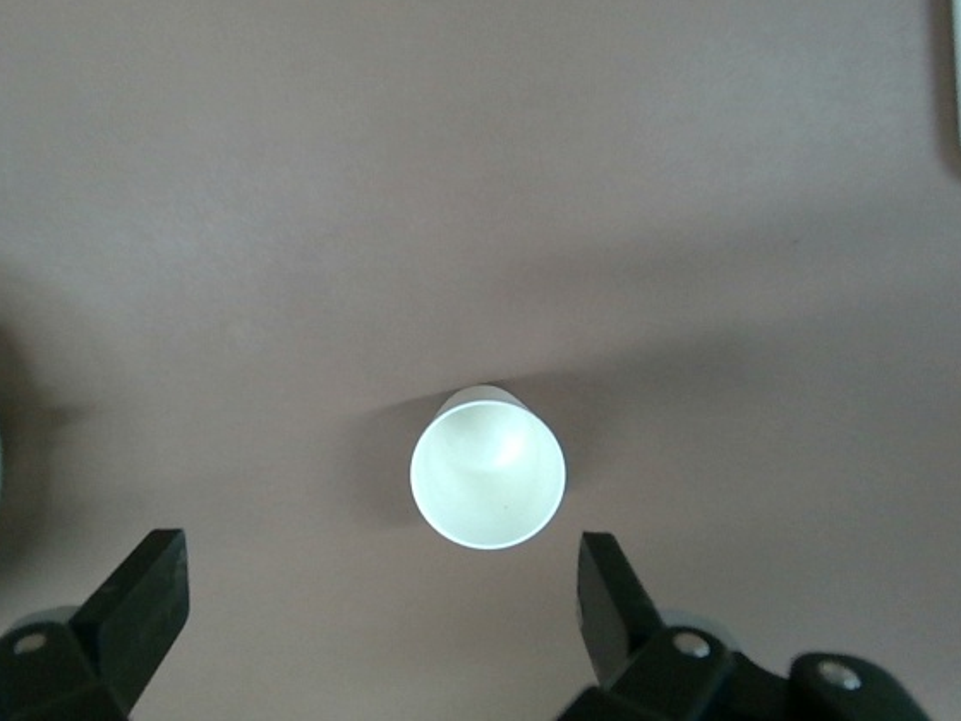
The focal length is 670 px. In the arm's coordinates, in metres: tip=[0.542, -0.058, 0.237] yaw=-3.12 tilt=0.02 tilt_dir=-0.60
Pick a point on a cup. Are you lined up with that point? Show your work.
Cup: pixel (489, 472)
Spot straight below the gripper: (416, 387)
Gap right in the image ~ 0.044 m
Gap up in the image ~ -0.052 m
Image right, in the arm's axes = (cos(yaw), sin(yaw)) = (cos(-3.12), sin(-3.12)) = (-1.000, -0.022)
Image up, in the arm's axes = (-sin(yaw), cos(yaw)) = (0.022, -1.000)
Move = gap right * image right + gap up * image up = 0.044 * (-1.000, -0.022) + (-0.052) * (0.022, -1.000) = (-0.045, 0.051) m
New position = tip + move = (0.542, -0.058) + (-0.045, 0.051) = (0.497, -0.007) m
Distance to move = sqrt((-0.045)**2 + 0.051**2) = 0.068 m
Lined up (within 0.02 m)? 0.068 >= 0.02, so no
